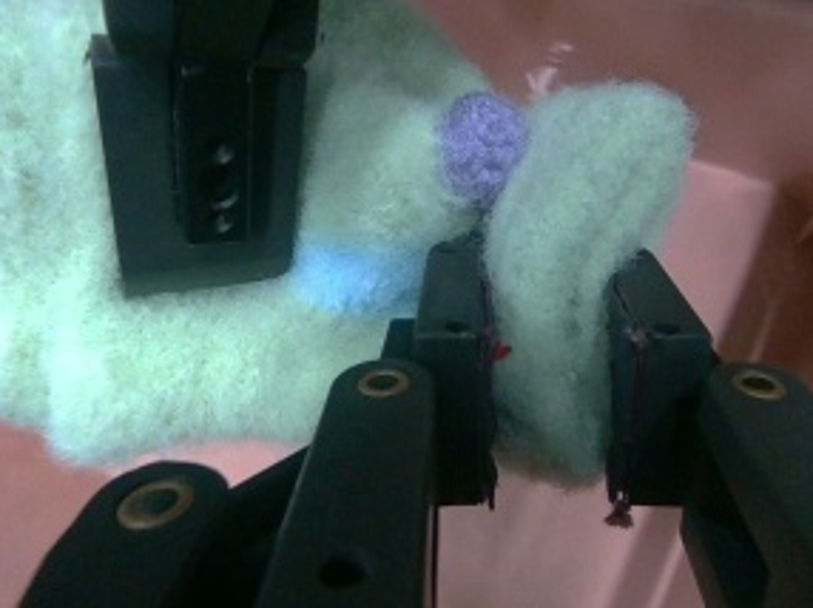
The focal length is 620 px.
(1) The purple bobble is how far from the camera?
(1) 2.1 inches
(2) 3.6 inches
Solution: 2
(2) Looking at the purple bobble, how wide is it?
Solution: 0.5 inches
